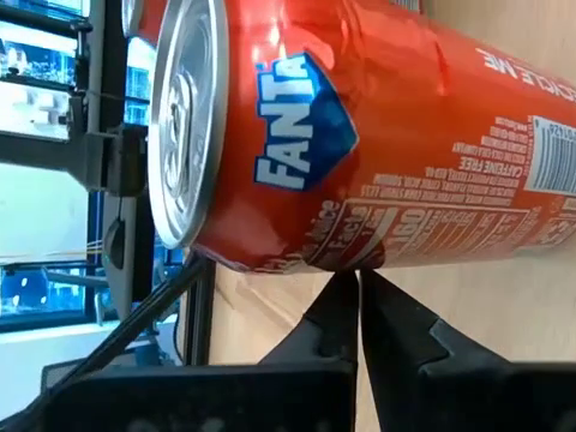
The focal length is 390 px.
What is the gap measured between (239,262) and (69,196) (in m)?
3.059

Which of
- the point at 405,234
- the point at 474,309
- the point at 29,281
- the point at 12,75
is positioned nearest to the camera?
the point at 405,234

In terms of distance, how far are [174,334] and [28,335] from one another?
2.752m

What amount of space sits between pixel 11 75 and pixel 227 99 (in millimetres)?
3145

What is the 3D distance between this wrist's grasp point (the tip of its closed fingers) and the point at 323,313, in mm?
36

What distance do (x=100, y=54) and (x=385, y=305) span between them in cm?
93.6

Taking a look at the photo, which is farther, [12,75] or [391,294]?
[12,75]

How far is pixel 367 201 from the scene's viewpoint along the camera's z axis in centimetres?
8.1

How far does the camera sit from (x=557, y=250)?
126mm

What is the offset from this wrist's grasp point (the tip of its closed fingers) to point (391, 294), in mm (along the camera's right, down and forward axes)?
(1, -1, -24)

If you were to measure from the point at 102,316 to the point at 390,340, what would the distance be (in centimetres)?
337.0

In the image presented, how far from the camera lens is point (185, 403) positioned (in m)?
0.036

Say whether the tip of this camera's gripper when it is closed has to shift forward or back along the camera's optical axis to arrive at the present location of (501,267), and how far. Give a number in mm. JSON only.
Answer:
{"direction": "forward", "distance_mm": 38}

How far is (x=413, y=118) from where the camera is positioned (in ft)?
0.260

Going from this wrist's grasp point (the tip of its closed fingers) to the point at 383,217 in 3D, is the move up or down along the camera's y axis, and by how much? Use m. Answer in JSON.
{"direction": "up", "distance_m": 0.018}

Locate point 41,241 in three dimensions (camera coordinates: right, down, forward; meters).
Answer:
(-1.624, 0.171, 2.747)

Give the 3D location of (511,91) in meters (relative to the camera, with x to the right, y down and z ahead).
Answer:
(0.058, -0.032, 0.095)

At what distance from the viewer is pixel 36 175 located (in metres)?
2.679

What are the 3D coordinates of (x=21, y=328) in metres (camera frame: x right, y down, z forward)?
(-1.916, 0.811, 3.006)

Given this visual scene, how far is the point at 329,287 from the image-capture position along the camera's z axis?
0.089 metres

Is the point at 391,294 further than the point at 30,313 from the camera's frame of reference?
No

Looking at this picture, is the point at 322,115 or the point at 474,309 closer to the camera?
the point at 322,115

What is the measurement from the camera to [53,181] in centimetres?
272.8

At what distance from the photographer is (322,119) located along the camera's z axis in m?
0.071

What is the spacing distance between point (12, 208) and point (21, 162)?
2543mm

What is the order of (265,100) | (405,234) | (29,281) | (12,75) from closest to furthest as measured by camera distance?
(265,100) < (405,234) < (12,75) < (29,281)

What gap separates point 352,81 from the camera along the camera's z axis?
0.072m
